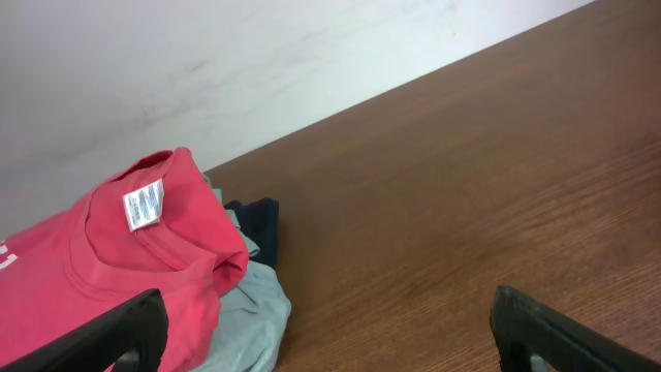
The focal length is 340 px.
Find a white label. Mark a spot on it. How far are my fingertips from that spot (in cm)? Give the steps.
Where the fingertips would meet: at (328, 305), depth ≈ 9.5 cm
White label: at (143, 200), depth ≈ 27.3 cm
Ahead = object depth - fingertip depth = 27.3 - 9.5 = 17.8 cm
Right of the fingertips ≈ -15.4 cm
Down from the fingertips ≈ -2.2 cm
Straight-line distance = √(ahead² + right² + down²) = √(17.8² + (-15.4)² + (-2.2)²) = 23.6 cm
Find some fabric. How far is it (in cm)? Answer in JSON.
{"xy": [86, 264], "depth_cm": 23.7}
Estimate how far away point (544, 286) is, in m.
0.248
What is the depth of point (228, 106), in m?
0.575
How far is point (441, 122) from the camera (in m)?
0.481
